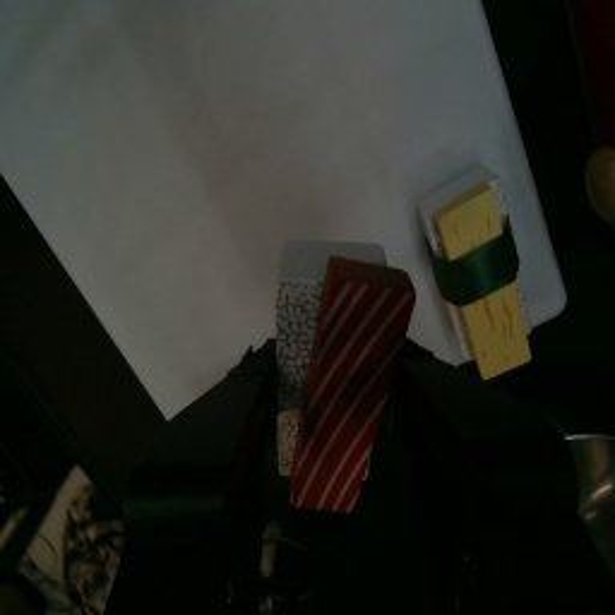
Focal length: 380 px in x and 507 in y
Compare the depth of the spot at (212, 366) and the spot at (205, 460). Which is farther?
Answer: spot at (212, 366)
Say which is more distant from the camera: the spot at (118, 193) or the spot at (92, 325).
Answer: spot at (92, 325)
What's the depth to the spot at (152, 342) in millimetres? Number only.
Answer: 277
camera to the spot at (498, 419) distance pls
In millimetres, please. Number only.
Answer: 81
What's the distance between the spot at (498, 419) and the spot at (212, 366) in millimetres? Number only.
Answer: 225
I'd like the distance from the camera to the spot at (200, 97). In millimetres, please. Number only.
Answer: 213
